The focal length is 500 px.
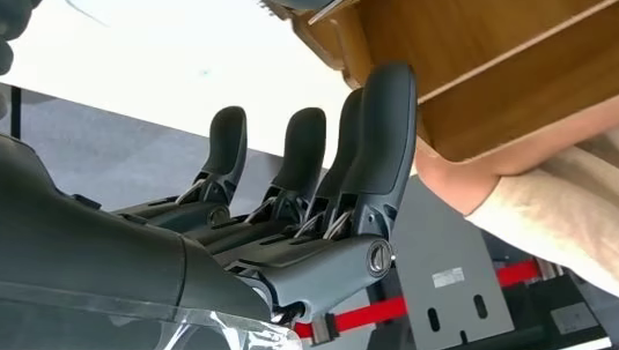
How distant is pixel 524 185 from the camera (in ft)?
1.63

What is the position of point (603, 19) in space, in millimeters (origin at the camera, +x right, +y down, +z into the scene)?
(102, -54, 162)

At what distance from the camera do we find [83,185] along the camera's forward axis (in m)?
2.15

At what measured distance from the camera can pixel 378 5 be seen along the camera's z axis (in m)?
0.18

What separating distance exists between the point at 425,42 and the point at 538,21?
0.125 ft

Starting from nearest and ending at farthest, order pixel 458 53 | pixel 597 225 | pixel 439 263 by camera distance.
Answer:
pixel 458 53, pixel 597 225, pixel 439 263

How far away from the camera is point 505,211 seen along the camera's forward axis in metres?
0.50

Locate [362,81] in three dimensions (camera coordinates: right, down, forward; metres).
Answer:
(0.019, -0.032, 0.170)

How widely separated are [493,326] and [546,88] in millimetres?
904

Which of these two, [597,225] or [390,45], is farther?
[597,225]

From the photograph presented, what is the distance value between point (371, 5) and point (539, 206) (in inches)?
14.90

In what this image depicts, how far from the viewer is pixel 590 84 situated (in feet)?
0.53

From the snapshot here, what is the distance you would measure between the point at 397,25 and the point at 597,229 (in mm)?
395

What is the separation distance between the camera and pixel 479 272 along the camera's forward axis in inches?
39.83

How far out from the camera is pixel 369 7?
18.7 cm

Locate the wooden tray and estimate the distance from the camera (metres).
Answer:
(569,0), 0.143 metres

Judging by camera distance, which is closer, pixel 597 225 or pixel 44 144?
pixel 597 225

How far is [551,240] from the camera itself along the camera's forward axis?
0.48 m
